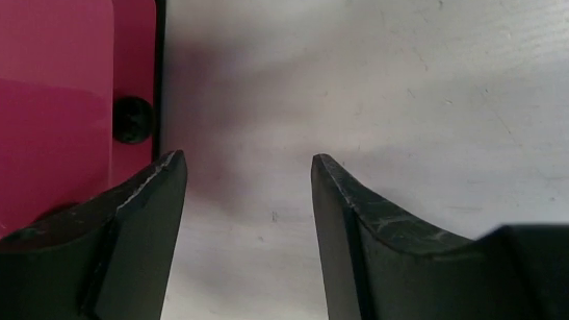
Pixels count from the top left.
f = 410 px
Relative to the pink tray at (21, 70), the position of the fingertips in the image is lower.
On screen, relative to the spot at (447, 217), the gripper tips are higher.
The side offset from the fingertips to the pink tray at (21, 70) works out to 6.1 cm to the left.
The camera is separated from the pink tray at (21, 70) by 11.1 cm.
